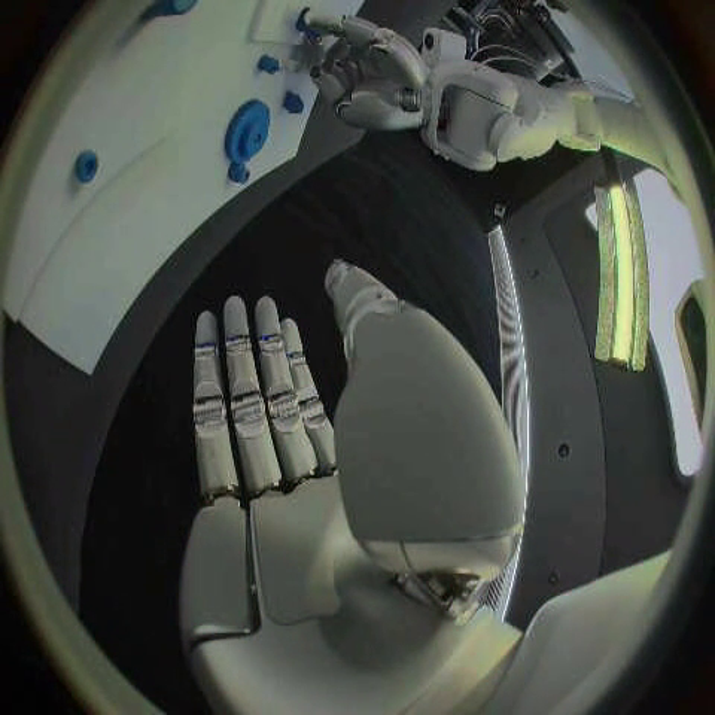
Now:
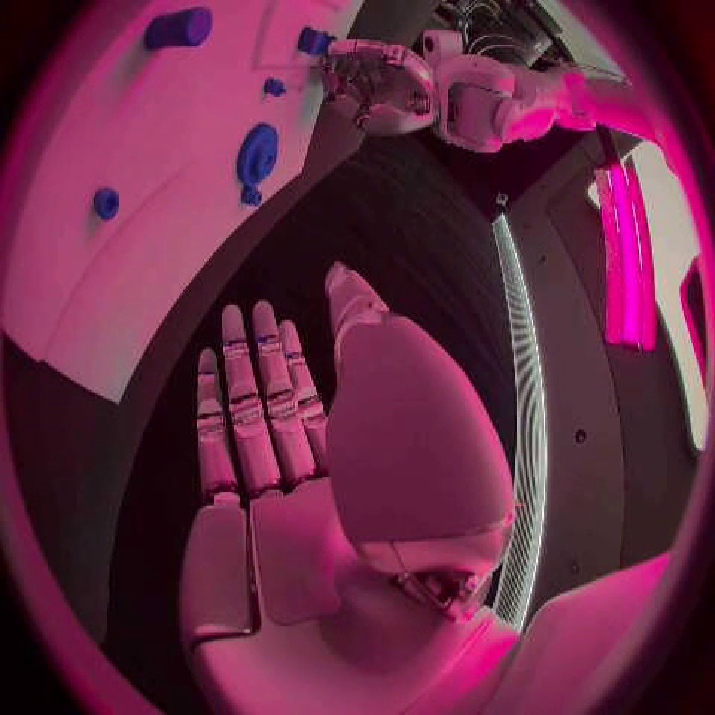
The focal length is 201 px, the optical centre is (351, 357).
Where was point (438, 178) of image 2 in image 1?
[438, 184]
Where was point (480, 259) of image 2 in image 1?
[473, 269]
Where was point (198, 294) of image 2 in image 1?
[180, 269]
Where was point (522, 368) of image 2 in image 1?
[508, 382]
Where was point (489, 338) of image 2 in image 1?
[477, 347]
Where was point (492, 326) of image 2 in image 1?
[481, 336]
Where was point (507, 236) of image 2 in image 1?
[502, 248]
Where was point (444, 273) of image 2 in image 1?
[436, 278]
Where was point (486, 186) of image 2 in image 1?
[485, 197]
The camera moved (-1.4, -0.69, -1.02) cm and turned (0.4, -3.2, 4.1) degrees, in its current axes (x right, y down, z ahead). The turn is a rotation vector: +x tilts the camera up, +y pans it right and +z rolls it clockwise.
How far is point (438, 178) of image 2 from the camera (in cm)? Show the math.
In image 1: (438, 184)
Lens distortion: too large to triangulate
Estimated depth ≈ 173.8 cm
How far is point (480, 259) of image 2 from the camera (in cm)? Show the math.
In image 1: (473, 269)
Lens distortion: too large to triangulate
Estimated depth ≈ 146.6 cm
